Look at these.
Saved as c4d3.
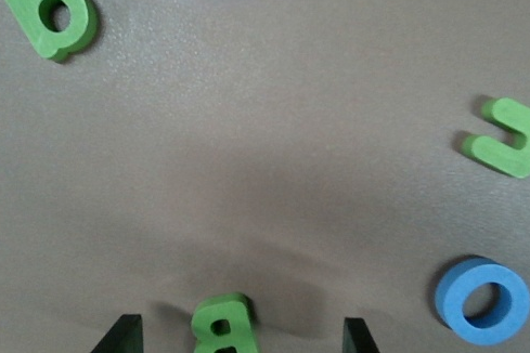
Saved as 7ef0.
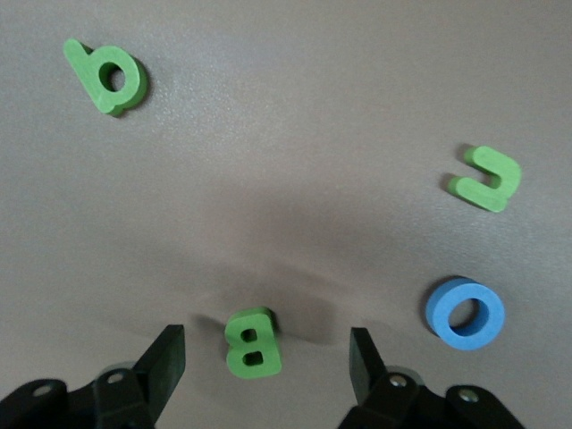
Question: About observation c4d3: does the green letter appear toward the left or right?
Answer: left

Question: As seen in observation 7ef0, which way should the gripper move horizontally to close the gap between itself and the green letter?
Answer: left

